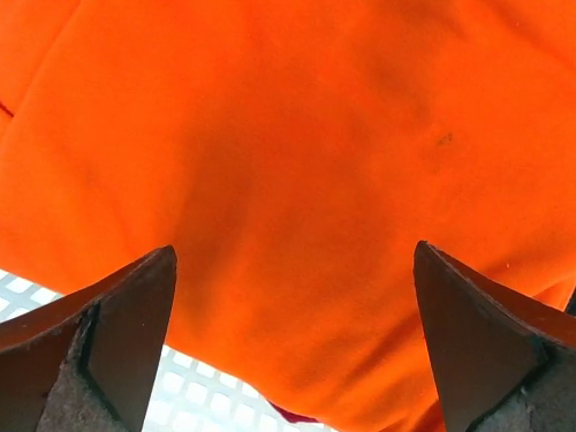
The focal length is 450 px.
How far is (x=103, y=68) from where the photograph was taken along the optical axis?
0.143 metres

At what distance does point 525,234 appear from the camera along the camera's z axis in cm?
16.4

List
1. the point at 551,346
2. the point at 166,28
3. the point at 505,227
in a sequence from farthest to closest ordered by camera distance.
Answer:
the point at 505,227 → the point at 166,28 → the point at 551,346

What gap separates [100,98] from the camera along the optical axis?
0.144 meters

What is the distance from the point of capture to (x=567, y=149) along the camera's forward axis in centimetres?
16.0

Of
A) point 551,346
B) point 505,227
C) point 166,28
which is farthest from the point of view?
point 505,227

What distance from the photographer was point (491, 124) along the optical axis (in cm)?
15.7

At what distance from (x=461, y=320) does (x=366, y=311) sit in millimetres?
58

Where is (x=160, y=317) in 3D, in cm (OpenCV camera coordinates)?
(-3.8, 3.0, 13.6)

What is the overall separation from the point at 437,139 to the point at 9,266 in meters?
0.156

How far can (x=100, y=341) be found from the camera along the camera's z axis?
0.314ft

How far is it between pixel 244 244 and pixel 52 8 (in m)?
0.097

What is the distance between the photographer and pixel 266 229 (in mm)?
158

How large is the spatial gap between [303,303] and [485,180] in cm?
7.9

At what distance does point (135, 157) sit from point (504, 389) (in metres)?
0.124

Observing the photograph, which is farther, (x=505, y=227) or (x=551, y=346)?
(x=505, y=227)

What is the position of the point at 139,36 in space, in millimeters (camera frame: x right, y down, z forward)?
(-47, -57, 142)

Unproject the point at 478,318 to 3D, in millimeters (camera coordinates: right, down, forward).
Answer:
(41, 22, 97)

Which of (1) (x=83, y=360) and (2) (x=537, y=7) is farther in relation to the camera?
(2) (x=537, y=7)

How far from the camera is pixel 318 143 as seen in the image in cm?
15.4

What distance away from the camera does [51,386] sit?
7.7cm

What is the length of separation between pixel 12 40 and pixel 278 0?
85 mm
